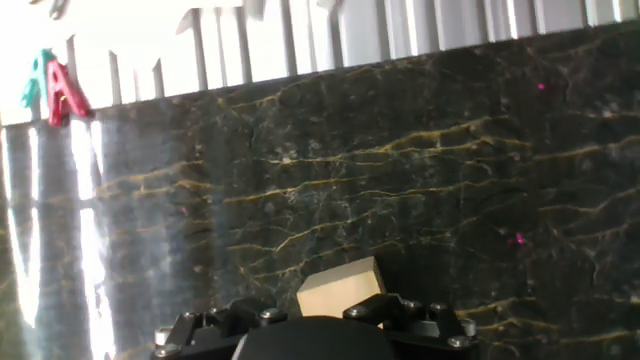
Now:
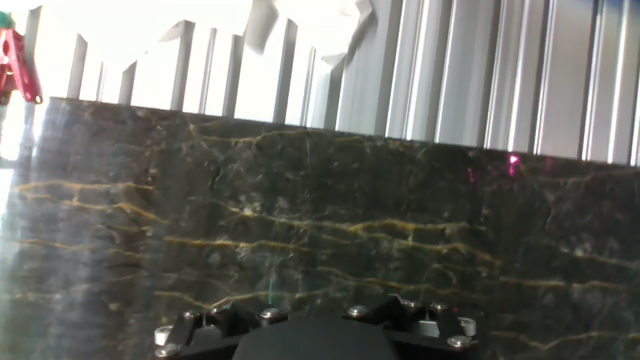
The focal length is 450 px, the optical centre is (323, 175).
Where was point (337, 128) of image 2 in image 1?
[346, 64]
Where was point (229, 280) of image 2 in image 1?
[286, 223]
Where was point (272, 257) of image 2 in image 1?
[318, 194]
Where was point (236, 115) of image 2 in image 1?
[254, 79]
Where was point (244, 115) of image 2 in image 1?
[261, 77]
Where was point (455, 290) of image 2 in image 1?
[493, 180]
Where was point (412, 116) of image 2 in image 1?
[413, 29]
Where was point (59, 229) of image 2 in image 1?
[136, 217]
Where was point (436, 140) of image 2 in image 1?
[441, 48]
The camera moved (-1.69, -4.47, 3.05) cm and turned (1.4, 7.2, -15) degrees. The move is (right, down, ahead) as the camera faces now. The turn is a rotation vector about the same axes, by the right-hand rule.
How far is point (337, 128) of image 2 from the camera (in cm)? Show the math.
Match in image 1: (346, 64)
Lens distortion: small
Without the rotation = (346, 64) rotated by (-1.4, -7.2, 15) degrees = (316, 78)
Shift in y = 78 - 128 = -50 px
Pixels from centre = 78 - 175 = -97 px
Depth = (focal length × move down - pixels from centre × move ahead) / shift = (450 × (-4.47) - (-97) × 3.05) / (-50) = (-2011.5 - (-295.85)) / (-50) = -1715.65 / (-50) = 34.3 cm
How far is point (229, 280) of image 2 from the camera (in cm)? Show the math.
Match in image 1: (286, 223)
Lens distortion: small
Without the rotation = (286, 223) rotated by (-1.4, -7.2, 15) degrees = (216, 216)
Shift in y = 216 - 280 = -64 px
Pixels from centre = 216 - 175 = 41 px
Depth = (focal length × move down - pixels from centre × move ahead) / shift = (450 × (-4.47) - 41 × 3.05) / (-64) = (-2011.5 - 125.05) / (-64) = -2136.55 / (-64) = 33.4 cm
